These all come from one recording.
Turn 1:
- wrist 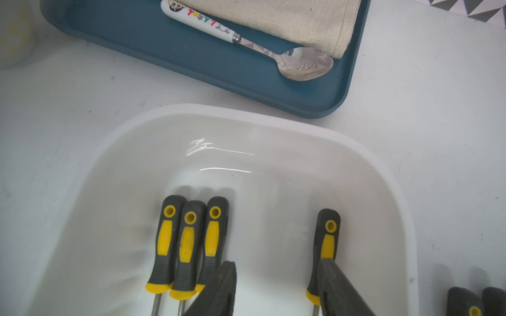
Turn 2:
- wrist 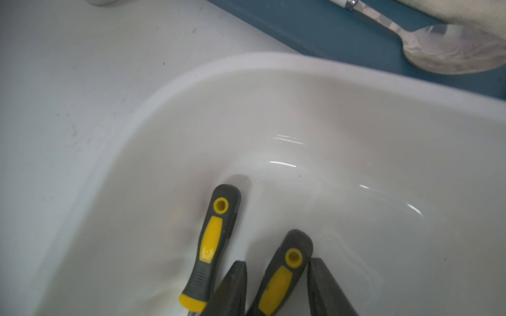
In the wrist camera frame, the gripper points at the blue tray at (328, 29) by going up.
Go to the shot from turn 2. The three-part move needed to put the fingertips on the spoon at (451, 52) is 11 centimeters right, 10 centimeters up and 6 centimeters forward.
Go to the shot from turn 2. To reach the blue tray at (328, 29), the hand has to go right.
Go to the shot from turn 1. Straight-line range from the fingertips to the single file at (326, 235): 6 centimeters.
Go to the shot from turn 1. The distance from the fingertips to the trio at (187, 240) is 7 centimeters.
